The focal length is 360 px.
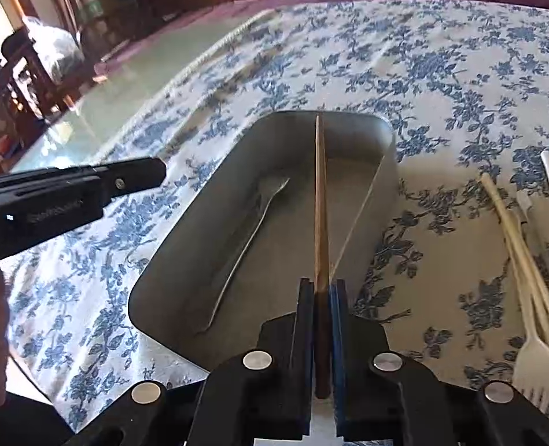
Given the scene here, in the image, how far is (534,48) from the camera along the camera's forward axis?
0.338 metres

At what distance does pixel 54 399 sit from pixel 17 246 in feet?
0.726

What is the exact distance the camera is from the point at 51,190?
0.114 metres

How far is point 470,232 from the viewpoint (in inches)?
8.66

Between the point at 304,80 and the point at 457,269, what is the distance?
12.23 inches

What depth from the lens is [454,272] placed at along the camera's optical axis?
207mm

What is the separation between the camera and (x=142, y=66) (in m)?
0.743

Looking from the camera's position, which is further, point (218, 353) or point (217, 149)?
point (217, 149)

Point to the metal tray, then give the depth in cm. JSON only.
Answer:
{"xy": [185, 271], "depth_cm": 24.9}

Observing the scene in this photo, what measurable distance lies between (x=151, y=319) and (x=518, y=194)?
0.278 metres

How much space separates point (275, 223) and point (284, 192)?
0.107 feet

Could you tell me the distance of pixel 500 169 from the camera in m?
0.244

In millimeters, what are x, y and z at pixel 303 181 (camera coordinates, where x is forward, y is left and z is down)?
(304, -25, -35)

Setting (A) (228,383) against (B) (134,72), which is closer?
(A) (228,383)

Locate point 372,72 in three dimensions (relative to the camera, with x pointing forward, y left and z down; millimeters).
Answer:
(392, -115, -183)

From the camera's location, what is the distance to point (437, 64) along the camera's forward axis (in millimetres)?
368

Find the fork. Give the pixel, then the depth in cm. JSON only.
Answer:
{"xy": [246, 242], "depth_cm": 28.1}

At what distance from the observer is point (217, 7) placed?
4.731ft

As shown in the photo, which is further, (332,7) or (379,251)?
(332,7)
